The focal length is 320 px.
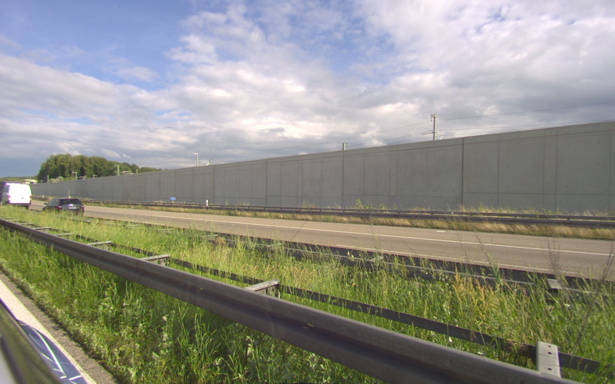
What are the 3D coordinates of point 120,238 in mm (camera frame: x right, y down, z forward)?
(-3515, 903, 6179)

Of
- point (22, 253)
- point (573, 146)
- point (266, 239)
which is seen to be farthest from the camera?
point (573, 146)

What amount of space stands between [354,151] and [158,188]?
36.9 meters

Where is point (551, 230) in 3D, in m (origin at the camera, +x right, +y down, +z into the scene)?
(11.24, 1.75, 14.43)

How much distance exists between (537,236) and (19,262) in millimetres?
17398

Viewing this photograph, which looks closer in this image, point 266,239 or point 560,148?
point 266,239

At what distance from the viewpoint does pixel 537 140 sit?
64.6ft

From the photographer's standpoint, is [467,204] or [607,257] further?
[467,204]

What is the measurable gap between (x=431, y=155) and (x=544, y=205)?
7.55 metres

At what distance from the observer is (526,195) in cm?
2002

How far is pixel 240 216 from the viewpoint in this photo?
28.3m

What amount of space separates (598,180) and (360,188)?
15.1 metres

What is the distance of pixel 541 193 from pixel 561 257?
1341cm

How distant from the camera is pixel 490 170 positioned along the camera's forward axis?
2134cm

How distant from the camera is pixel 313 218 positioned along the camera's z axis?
916 inches

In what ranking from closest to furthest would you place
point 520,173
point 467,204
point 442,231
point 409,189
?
point 442,231
point 520,173
point 467,204
point 409,189

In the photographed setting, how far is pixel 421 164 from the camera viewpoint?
24317mm

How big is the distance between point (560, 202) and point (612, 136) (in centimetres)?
426

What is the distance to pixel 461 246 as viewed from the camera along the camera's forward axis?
10.6m

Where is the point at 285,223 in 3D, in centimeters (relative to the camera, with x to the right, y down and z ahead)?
(-114, 205, 2075)

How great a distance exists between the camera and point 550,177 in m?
19.3

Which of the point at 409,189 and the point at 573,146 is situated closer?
the point at 573,146

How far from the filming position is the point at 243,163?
37972 millimetres
